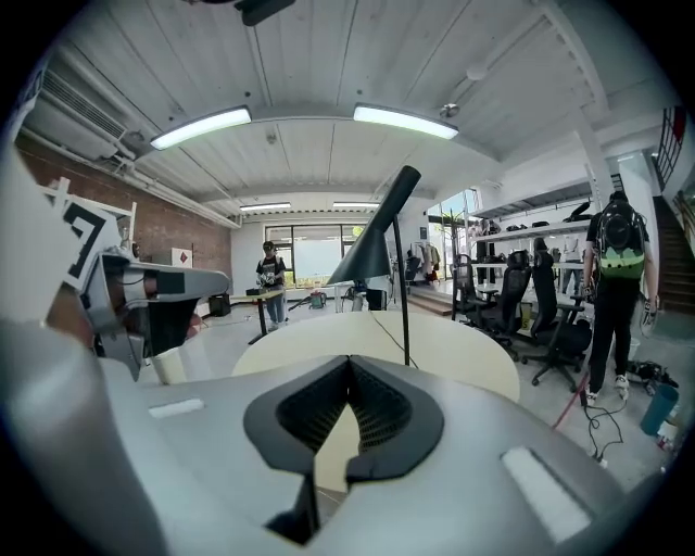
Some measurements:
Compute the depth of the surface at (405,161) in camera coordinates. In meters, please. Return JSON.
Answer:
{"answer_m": 2.11}
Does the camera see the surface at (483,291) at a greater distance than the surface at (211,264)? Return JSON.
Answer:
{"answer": false}
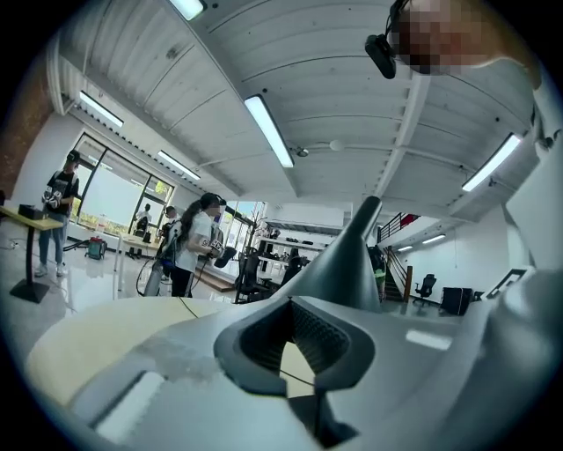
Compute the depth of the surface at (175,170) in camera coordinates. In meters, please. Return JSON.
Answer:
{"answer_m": 2.88}
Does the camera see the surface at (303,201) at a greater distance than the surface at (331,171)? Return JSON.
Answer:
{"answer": true}
